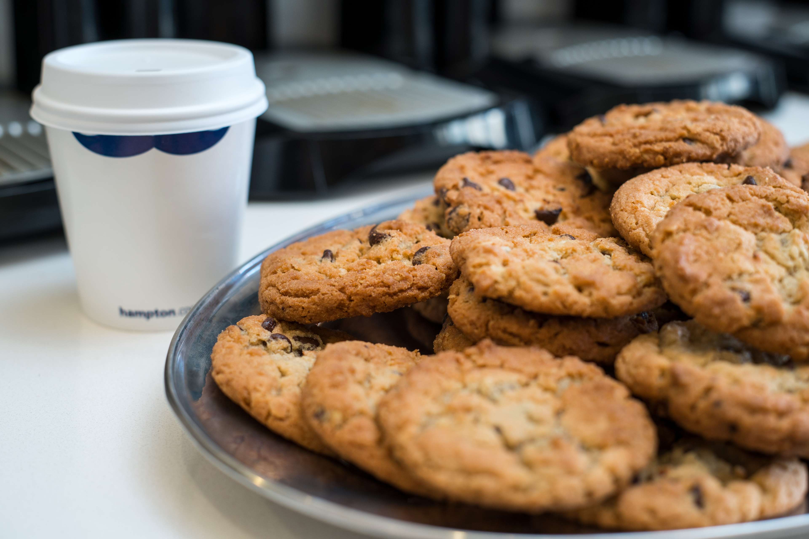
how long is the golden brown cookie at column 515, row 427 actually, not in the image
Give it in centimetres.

8 centimetres

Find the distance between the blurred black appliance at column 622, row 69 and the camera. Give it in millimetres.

638 millimetres

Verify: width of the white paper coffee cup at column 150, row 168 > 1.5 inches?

yes

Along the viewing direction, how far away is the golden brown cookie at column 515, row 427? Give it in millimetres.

314 millimetres

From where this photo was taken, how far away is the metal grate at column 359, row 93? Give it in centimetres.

58 centimetres

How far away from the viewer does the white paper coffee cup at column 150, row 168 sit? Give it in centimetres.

40 centimetres

